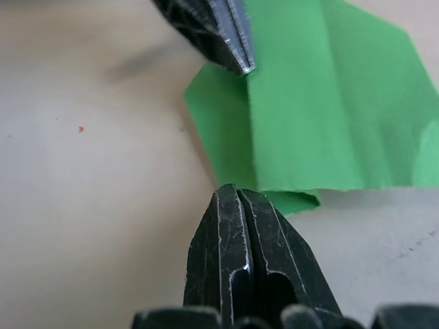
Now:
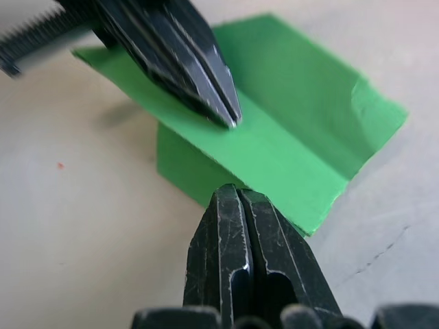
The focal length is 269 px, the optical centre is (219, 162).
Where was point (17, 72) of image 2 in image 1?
moved
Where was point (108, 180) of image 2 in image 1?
[131, 150]
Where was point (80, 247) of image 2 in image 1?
[98, 217]
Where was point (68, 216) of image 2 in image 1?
[85, 184]
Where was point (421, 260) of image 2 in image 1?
out of view
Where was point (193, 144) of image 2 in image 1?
moved
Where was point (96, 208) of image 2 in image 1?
[116, 178]
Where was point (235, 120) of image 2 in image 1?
moved
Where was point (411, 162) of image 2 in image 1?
out of view
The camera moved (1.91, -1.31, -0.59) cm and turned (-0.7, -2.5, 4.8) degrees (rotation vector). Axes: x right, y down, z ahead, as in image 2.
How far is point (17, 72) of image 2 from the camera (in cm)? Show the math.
In image 1: it moved, so can't triangulate
Estimated depth ≈ 11.1 cm
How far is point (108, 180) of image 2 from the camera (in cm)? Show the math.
In image 1: (131, 150)
Lens distortion: small
Corrected for the turn = (131, 150) rotated by (0.7, 2.5, -4.8) degrees = (143, 154)
Parallax in x = 143 − 108 = 35 px
Pixels from centre = 143 − 219 = -76 px
Depth = (focal length × move right − pixels from centre × move ahead) ÷ parallax = (269 × 1.91 − (-76) × (-0.59)) ÷ 35 = (513.79 − 44.84) ÷ 35 = 468.95 ÷ 35 = 13.4 cm
